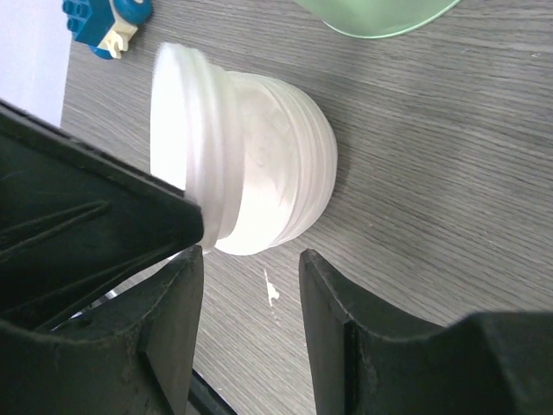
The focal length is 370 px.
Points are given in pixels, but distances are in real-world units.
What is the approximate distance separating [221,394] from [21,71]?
0.405 meters

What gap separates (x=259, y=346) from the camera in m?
0.244

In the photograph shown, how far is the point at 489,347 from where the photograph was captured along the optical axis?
0.114 ft

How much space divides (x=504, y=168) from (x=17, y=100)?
0.482m

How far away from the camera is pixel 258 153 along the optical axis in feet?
0.503

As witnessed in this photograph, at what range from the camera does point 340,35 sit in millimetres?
198

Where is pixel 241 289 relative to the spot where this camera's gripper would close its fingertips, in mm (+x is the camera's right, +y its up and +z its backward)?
(-13, -35, -102)

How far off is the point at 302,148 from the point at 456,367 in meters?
0.134

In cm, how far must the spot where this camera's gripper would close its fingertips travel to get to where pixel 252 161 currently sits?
3.9

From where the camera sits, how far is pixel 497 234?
0.529ft

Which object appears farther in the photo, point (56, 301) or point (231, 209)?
point (231, 209)

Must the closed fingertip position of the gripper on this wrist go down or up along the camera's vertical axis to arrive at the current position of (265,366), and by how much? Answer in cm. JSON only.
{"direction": "down", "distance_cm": 8.3}

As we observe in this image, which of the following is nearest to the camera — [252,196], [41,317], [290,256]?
[41,317]

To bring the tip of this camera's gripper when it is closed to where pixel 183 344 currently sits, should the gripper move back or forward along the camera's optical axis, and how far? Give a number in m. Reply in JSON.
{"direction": "back", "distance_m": 0.043}

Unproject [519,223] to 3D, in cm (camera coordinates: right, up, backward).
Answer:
(9.9, -0.7, -15.6)

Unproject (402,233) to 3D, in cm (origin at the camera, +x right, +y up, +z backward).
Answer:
(6.1, -1.3, -18.5)

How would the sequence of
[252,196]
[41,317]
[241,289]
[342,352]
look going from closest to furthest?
[342,352] → [41,317] → [252,196] → [241,289]

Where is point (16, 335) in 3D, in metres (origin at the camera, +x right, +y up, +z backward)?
(-0.027, -0.013, -0.037)

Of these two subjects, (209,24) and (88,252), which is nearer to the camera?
(88,252)

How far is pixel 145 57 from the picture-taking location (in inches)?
11.81

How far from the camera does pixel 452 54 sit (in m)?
0.168

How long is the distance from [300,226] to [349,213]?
30 mm

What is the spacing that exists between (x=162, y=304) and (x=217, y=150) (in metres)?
0.059

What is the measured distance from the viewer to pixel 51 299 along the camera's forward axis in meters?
0.099

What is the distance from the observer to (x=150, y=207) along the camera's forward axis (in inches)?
4.35

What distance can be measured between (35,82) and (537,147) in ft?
1.585

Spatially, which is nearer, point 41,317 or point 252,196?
point 41,317
